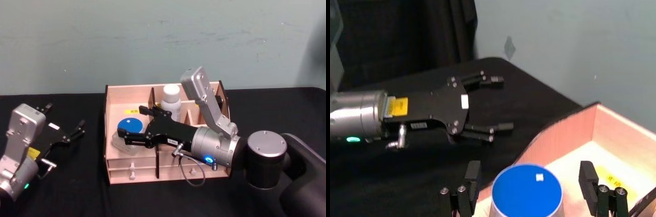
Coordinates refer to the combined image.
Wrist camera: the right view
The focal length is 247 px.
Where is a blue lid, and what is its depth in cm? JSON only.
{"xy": [527, 193], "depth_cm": 18.3}
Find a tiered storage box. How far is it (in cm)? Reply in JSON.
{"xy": [620, 129], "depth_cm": 26.9}
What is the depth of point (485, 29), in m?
0.858
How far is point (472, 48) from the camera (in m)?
0.989
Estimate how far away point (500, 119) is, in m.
0.507
